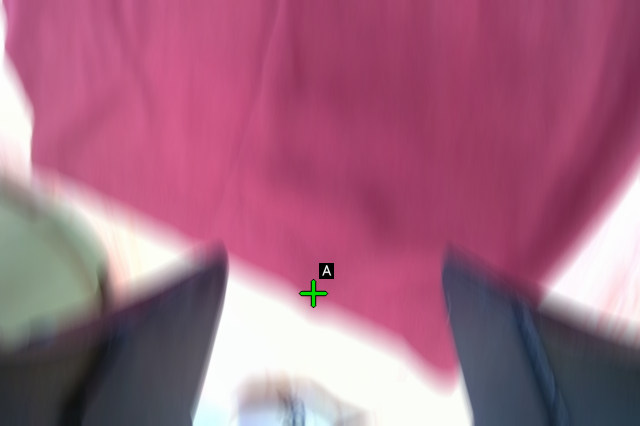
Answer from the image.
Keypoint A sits 9.4 centimeters from the gripper's fingertips.
